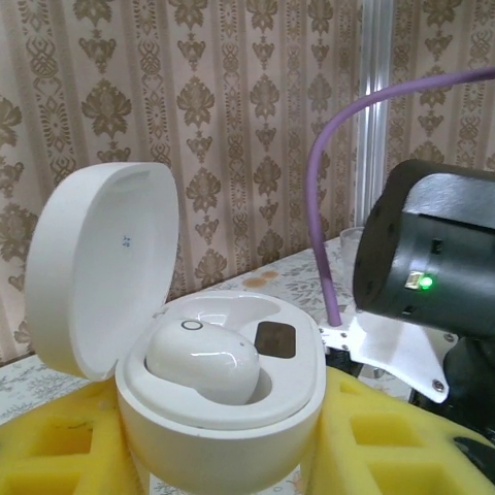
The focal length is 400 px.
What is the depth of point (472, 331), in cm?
16.3
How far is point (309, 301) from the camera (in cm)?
60.4
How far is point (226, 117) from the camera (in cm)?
64.1
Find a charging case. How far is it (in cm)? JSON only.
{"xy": [102, 255], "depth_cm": 8.2}
